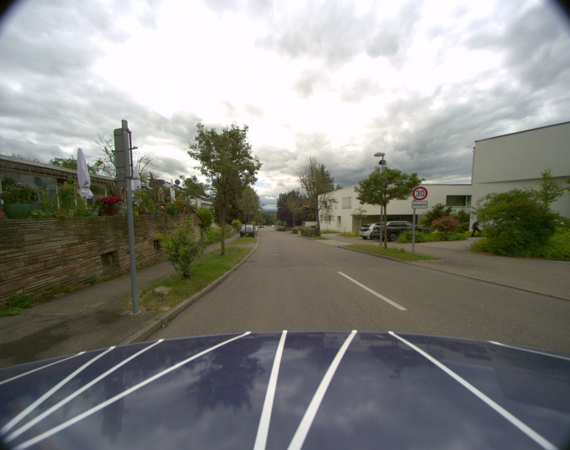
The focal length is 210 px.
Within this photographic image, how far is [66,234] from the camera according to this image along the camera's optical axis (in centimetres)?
512

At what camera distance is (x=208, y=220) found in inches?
705

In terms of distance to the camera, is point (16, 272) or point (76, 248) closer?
point (16, 272)

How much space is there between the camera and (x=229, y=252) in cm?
1167

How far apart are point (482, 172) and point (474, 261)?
55.2ft

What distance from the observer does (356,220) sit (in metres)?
34.3

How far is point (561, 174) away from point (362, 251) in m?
18.6

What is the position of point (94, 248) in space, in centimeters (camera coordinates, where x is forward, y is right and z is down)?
(589, -545, 69)

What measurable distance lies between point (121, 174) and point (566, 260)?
14.8 metres

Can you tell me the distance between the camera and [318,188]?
839 inches

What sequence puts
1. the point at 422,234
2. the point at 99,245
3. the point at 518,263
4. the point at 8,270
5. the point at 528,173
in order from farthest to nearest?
the point at 528,173 > the point at 422,234 > the point at 518,263 > the point at 99,245 > the point at 8,270

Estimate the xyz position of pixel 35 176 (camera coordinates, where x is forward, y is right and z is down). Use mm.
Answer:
(10289, -12394, -2381)

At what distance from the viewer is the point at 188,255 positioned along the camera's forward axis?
5092mm

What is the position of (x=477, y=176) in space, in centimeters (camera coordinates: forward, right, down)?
(1992, 1856, -469)

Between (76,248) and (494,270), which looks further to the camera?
(494,270)

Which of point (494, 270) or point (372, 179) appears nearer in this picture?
point (494, 270)

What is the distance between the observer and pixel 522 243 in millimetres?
8592

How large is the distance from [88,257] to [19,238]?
66.5 inches

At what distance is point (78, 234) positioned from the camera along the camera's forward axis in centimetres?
544

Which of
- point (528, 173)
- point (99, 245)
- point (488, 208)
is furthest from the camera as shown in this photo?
point (528, 173)

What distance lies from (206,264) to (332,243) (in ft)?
42.5

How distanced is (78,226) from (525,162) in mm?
28938

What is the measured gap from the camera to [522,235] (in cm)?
836
